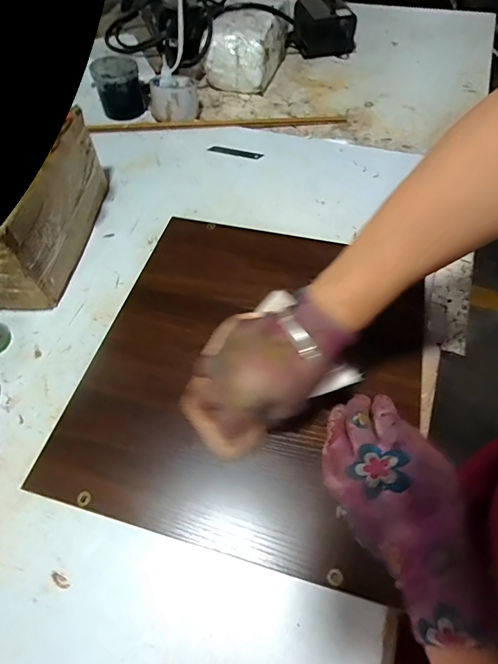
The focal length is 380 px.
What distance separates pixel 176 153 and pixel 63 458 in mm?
531

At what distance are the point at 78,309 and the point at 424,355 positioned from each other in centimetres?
41.2

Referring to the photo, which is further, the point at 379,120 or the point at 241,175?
the point at 379,120

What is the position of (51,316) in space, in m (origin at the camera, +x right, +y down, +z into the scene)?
(-0.243, -0.019, 0.467)

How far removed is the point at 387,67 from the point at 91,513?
104.2 centimetres

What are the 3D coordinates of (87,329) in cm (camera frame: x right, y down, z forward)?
(-19.4, -0.3, 45.5)

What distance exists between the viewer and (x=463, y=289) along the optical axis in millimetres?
486

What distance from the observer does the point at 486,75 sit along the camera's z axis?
2.628 feet

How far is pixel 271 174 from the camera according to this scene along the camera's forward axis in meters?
0.617

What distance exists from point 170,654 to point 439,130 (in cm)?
81.3

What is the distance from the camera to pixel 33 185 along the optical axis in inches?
16.10

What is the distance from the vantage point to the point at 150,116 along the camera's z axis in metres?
0.732

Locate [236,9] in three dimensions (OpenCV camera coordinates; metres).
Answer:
(-0.025, -0.642, 0.757)

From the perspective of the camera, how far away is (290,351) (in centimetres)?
29.0

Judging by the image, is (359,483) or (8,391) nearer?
(359,483)

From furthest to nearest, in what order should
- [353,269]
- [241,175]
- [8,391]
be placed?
[241,175]
[8,391]
[353,269]

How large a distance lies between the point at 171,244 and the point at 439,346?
1.171 feet

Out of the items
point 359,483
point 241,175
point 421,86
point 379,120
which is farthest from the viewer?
point 421,86

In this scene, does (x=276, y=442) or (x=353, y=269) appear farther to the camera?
(x=276, y=442)

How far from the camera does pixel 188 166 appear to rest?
0.644m

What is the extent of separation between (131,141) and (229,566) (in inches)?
26.64

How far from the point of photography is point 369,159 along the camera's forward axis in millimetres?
626

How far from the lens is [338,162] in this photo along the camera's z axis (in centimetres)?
63.8
